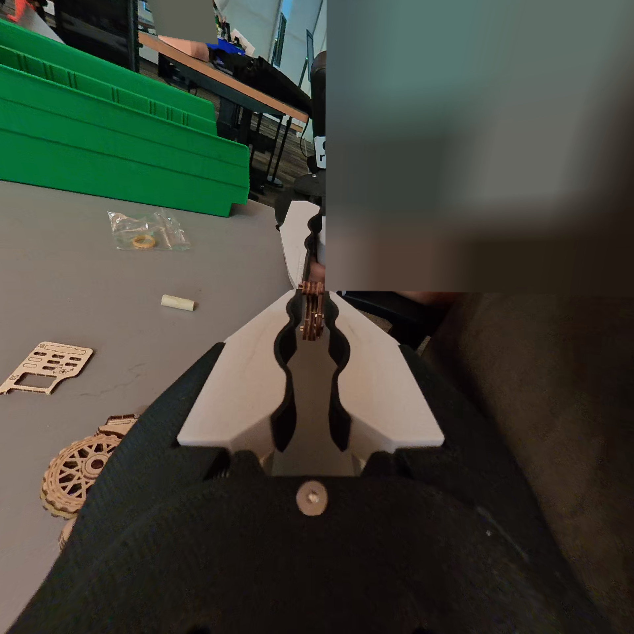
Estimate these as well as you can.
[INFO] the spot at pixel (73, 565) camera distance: 4.5 cm
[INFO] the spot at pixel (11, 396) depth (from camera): 14.7 cm
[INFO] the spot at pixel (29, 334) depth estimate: 17.4 cm
